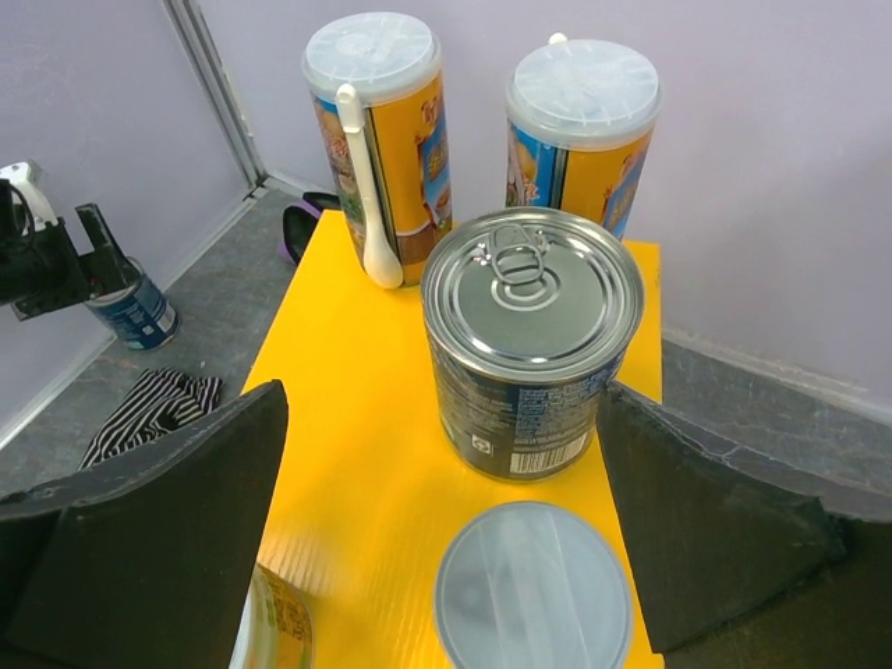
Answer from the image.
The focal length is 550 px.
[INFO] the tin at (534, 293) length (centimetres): 12.8
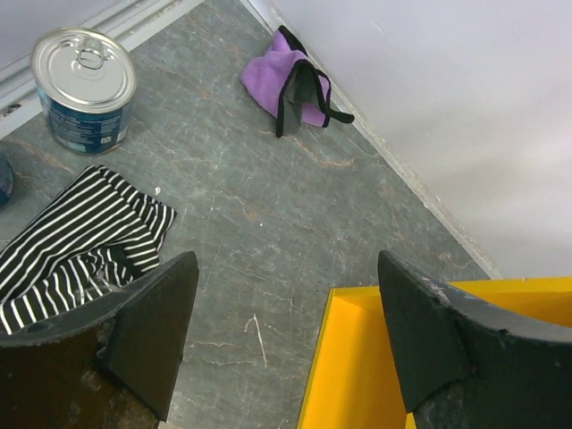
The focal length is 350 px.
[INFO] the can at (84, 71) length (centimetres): 12.9
